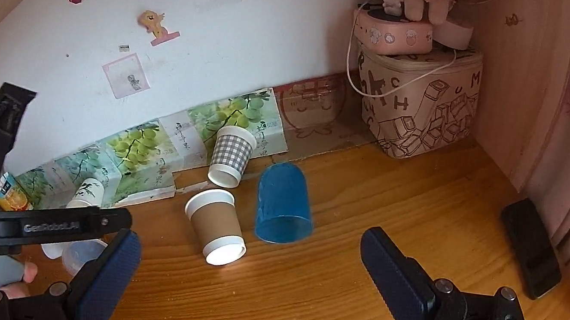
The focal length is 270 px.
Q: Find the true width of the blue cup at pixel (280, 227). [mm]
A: 65 mm
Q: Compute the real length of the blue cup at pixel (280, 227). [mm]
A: 111 mm
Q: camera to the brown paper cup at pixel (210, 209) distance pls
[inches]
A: 13.0 in
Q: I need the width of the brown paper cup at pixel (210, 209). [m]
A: 0.056 m
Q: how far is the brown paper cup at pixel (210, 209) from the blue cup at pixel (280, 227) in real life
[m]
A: 0.097 m
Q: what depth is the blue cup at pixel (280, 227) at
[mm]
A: 349 mm
